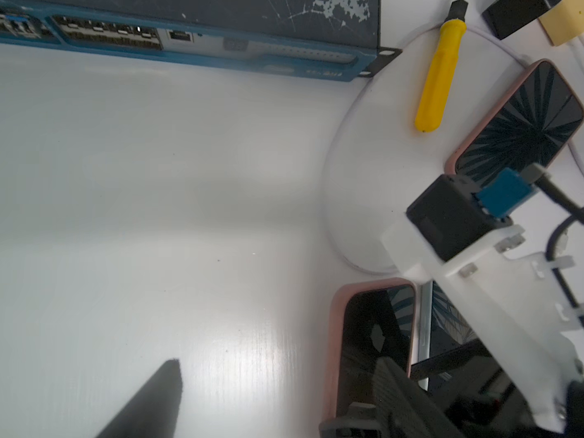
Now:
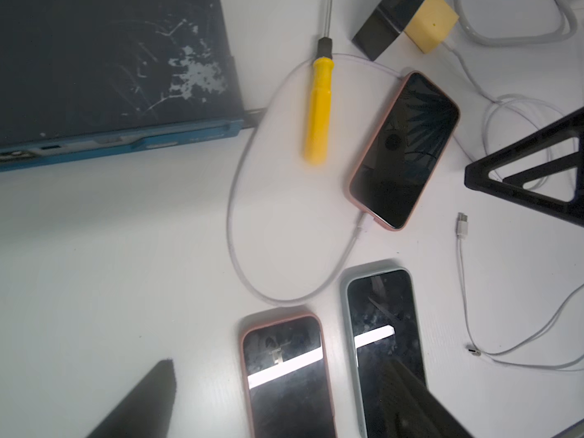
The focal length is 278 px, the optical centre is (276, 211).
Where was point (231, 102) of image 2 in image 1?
[369, 33]
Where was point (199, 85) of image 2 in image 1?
[342, 7]
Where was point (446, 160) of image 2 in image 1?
[557, 169]
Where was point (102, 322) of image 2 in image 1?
[184, 236]
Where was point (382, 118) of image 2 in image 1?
[502, 102]
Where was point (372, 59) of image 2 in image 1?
[500, 37]
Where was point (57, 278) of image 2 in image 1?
[150, 179]
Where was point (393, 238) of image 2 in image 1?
hidden
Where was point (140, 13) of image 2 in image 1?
out of view
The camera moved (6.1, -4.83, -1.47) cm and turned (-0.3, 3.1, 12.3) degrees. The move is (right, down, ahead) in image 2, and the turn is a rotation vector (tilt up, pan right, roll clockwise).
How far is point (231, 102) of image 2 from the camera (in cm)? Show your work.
Same point in image 1: (369, 33)
Lens distortion: small, but non-square pixels can throw off triangulation
Depth ≈ 20.7 cm
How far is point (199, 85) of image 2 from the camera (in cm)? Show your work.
Same point in image 1: (342, 7)
Lens distortion: small, but non-square pixels can throw off triangulation
Depth ≈ 20.1 cm
